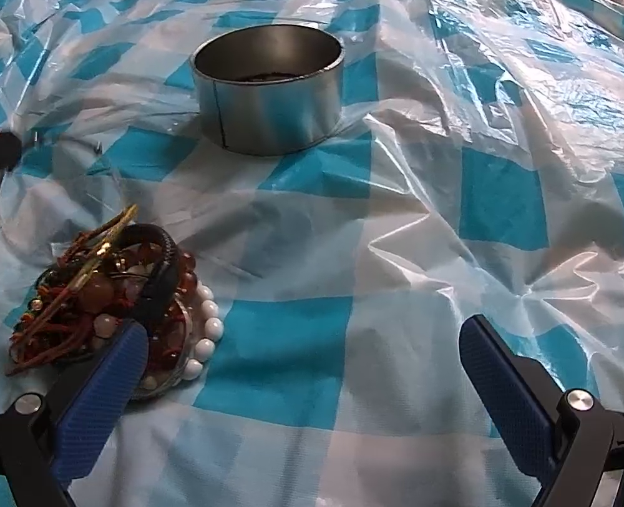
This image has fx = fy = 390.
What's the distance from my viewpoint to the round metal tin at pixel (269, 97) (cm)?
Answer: 19 centimeters.
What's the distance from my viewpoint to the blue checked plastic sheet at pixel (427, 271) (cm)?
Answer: 16 centimeters.
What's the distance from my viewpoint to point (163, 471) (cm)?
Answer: 11 centimeters.
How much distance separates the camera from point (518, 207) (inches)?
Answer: 7 inches.
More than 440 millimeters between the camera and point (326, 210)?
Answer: No.
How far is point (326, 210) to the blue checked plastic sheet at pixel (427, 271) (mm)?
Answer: 57 millimeters.
